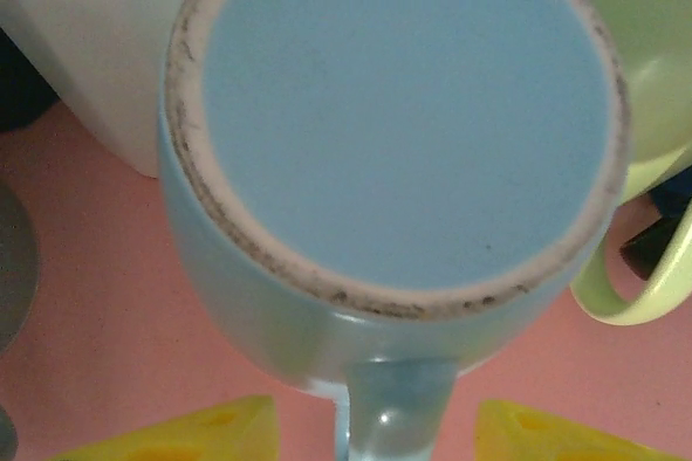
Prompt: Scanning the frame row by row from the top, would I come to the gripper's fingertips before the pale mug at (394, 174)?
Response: no

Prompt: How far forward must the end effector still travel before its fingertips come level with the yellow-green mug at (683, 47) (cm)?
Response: about 2.5 cm

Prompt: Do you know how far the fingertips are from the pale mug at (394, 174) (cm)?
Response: about 6.0 cm

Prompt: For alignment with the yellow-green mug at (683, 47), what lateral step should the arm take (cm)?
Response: right by 5.5 cm

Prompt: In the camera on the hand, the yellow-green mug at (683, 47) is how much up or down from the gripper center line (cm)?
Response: up by 6.9 cm

